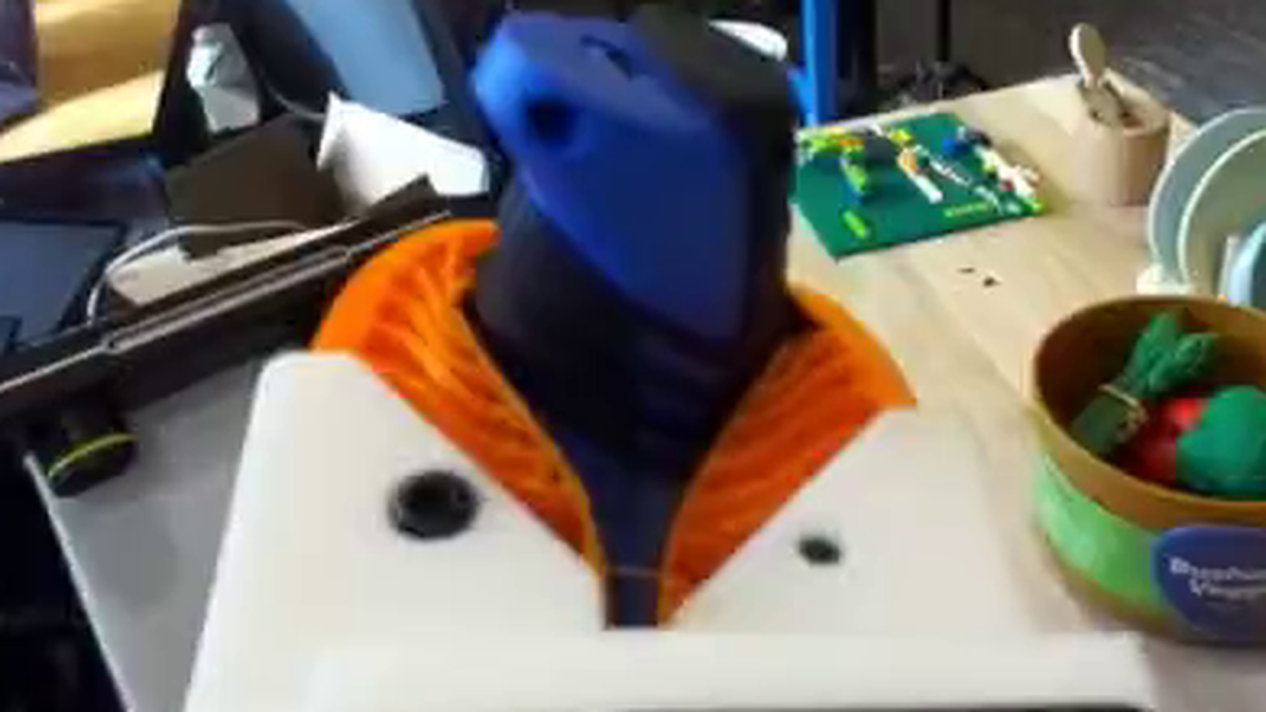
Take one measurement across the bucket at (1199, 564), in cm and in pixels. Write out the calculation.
Physical span ≈ 15.4 cm
Edges: (1202, 299), (1202, 639)
Span in pixels = 639 - 299 = 340 px
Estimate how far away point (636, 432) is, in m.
0.167
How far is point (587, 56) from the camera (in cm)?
16.6
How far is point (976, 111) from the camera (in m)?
0.955
